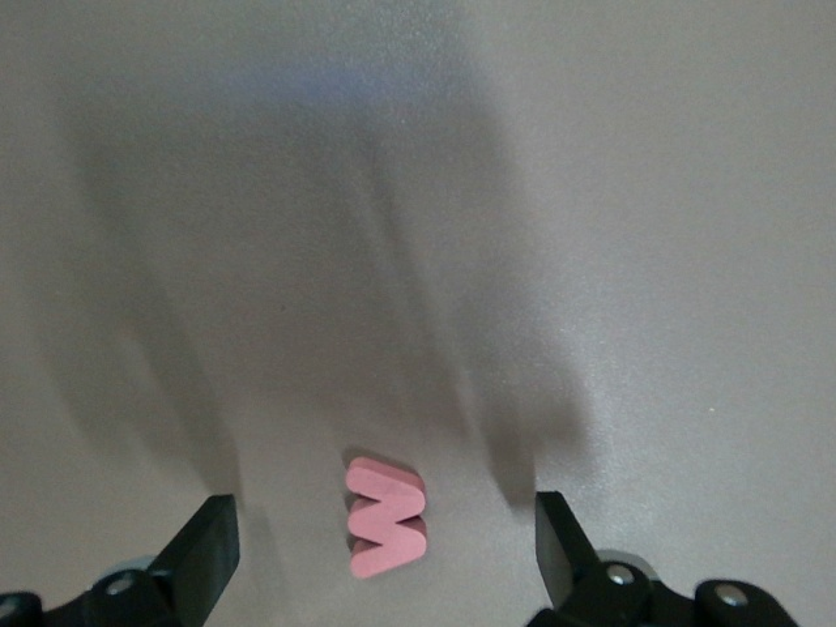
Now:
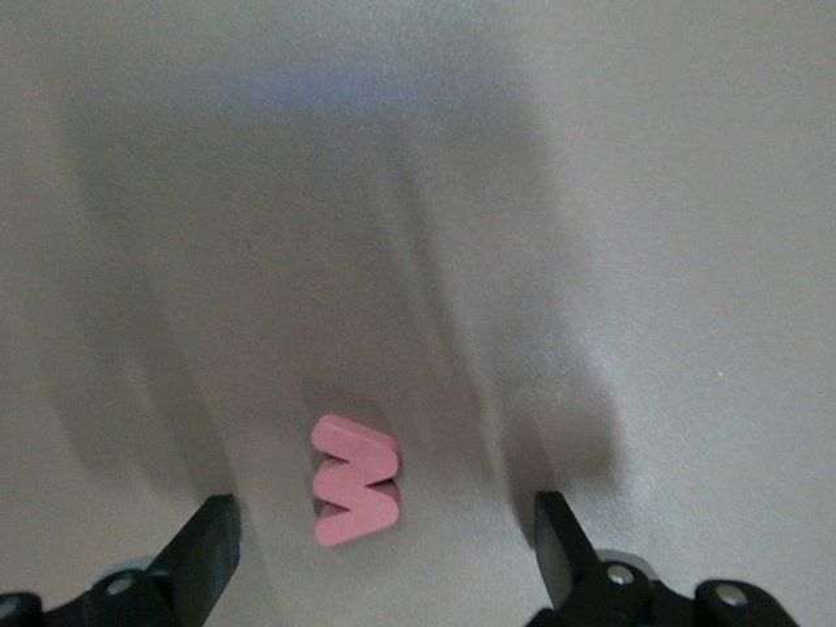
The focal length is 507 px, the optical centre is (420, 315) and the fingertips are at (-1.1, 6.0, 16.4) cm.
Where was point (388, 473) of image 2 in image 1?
[416, 511]
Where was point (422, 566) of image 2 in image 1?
[448, 592]
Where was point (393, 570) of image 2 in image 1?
[421, 597]
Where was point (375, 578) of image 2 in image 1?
[405, 605]
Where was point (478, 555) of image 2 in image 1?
[499, 579]
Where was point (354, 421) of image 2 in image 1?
[384, 464]
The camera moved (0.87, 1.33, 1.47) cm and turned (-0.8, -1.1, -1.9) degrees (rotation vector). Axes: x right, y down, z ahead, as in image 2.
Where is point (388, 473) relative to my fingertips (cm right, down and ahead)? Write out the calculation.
Same point in image 1: (416, 511)
Lens distortion: small
With the camera's turn undone = (416, 511) rotated by (0.8, 1.1, 1.9) degrees = (419, 503)
Parallax in x = 419 - 388 = 31 px
Pixels from centre = 419 - 420 = -1 px
Depth = (focal length * move right - pixels from centre * move ahead) / parallax = (507 * 0.87 - (-1) * 1.47) / 31 = (441.09 - (-1.47)) / 31 = 442.56 / 31 = 14.3 cm
Right of the camera = (x - centre x) * depth / focal length = (388 - 420) * 14.3 / 507 = -0.9 cm
Down from the camera = (y - centre y) * depth / focal length = (473 - 315) * 14.3 / 507 = 4.5 cm
Offset = (right, down, depth) - fingertips = (-0.9, 4.5, 14.3) - (-1.1, 6.0, 16.4) = (0.2, -1.5, -2.1) cm
Between the fingers? maybe
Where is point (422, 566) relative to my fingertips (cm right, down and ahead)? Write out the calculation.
Same point in image 1: (448, 592)
Lens distortion: small
With the camera's turn undone = (448, 592) rotated by (0.8, 1.1, 1.9) degrees = (448, 584)
Parallax in x = 448 - 422 = 26 px
Pixels from centre = 448 - 420 = 28 px
Depth = (focal length * move right - pixels from centre * move ahead) / parallax = (507 * 0.87 - 28 * 1.47) / 26 = (441.09 - 41.16) / 26 = 399.93 / 26 = 15.4 cm
Right of the camera = (x - centre x) * depth / focal length = (422 - 420) * 15.4 / 507 = 0.1 cm
Down from the camera = (y - centre y) * depth / focal length = (566 - 315) * 15.4 / 507 = 7.6 cm
Offset = (right, down, depth) - fingertips = (0.1, 7.6, 15.4) - (-1.1, 6.0, 16.4) = (1.2, 1.6, -1.0) cm
Between the fingers? maybe
